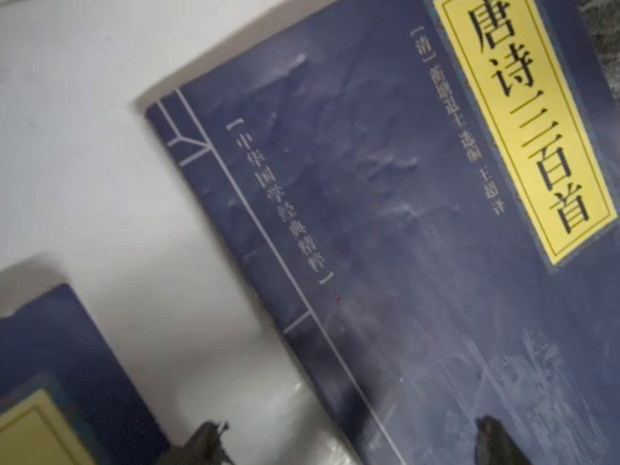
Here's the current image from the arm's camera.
> Find out if point (x=286, y=273) is farther than 300 mm from the camera
(yes/no)
No.
> What's the additional depth of point (x=490, y=369) compared with point (x=49, y=74)? A rough figure will do.
22 mm.
> Range to point (x=531, y=410)? A rough figure will do.
133 mm.
> Could you estimate how far point (x=592, y=435) is from the camera? A rough figure will do.
142 mm.
